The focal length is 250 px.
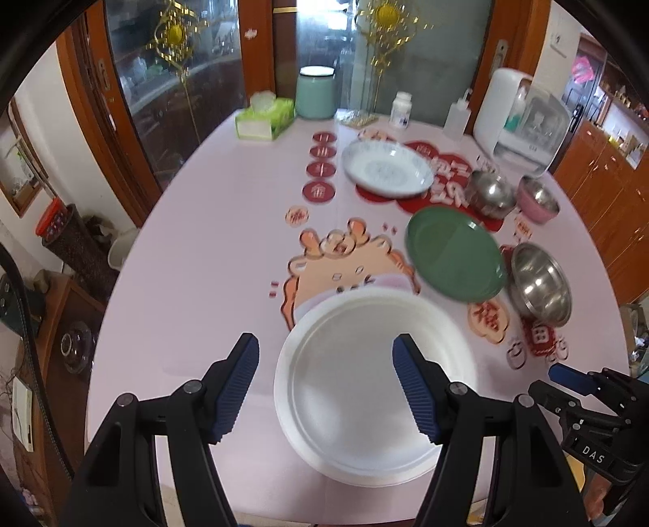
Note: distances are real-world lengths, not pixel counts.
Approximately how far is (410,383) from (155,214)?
47.8 cm

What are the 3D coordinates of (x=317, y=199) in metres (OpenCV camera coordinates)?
(-0.008, -0.125, 0.399)

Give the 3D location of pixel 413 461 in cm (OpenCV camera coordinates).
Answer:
(9.8, 20.2, 20.2)

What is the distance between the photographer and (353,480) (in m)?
0.183

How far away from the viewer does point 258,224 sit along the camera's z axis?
0.367 meters

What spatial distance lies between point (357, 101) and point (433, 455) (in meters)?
0.839

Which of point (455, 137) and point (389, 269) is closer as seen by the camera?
point (389, 269)

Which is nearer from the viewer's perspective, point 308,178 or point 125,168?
point 308,178

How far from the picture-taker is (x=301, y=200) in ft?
1.301

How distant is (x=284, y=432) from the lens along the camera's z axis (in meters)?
0.208

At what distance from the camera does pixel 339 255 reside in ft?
1.120

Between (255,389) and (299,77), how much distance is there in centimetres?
66.8

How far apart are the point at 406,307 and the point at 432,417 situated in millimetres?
229

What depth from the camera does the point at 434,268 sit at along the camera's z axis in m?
0.330

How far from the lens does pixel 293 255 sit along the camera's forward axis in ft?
1.111

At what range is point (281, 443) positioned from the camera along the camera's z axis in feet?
0.710

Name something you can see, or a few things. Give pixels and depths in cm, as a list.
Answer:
- white plate (371,385): 25.0 cm

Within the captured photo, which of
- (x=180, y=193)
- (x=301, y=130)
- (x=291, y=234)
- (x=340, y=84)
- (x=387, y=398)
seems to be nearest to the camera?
(x=387, y=398)
